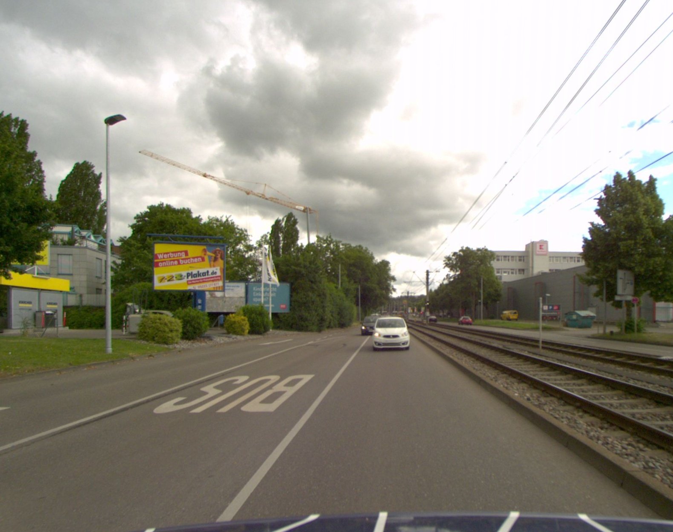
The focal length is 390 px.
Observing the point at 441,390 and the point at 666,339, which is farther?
the point at 666,339

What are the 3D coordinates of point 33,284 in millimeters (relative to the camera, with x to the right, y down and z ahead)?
(-18466, 1354, 26659)

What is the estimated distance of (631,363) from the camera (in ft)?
36.6

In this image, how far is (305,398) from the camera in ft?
26.0

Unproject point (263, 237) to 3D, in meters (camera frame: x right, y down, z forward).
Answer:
(-6.50, -2.50, 38.32)

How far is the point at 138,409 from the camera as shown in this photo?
7.64 meters

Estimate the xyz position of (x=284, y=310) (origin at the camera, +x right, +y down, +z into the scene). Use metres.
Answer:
(-4.53, 4.21, 36.21)

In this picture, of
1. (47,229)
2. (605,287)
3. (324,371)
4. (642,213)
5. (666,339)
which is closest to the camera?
(324,371)

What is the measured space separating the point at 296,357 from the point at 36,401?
8.97m

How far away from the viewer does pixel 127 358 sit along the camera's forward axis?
46.1ft

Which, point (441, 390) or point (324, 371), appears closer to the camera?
point (441, 390)

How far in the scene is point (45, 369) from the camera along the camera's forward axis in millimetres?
11167

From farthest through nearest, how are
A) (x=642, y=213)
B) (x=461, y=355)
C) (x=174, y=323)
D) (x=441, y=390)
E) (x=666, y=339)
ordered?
(x=642, y=213) → (x=666, y=339) → (x=174, y=323) → (x=461, y=355) → (x=441, y=390)

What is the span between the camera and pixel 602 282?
27552 millimetres

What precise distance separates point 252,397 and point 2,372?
656 cm

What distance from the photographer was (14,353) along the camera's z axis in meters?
12.5

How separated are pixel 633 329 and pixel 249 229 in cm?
5345

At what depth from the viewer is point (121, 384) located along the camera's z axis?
10108mm

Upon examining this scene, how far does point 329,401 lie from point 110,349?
10.4 meters

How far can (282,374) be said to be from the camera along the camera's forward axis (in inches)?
443

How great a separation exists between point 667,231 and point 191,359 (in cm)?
2919

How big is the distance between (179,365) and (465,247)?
6360 cm

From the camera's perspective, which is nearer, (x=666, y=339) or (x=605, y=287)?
(x=666, y=339)
